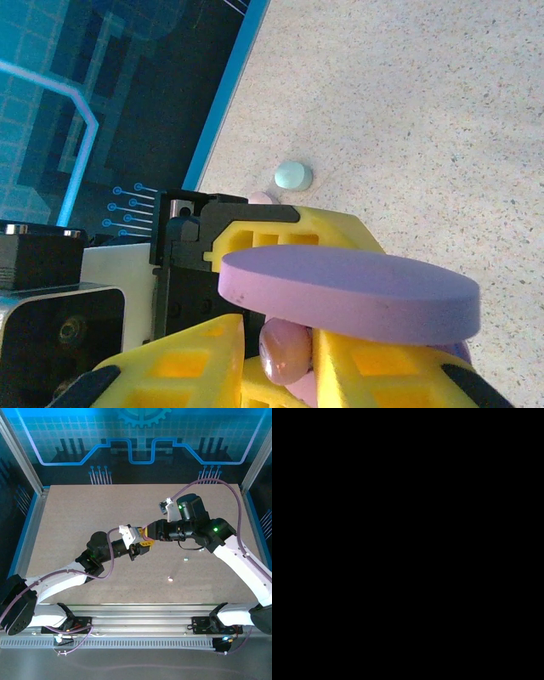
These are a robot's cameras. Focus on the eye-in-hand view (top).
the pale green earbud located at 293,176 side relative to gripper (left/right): Right.
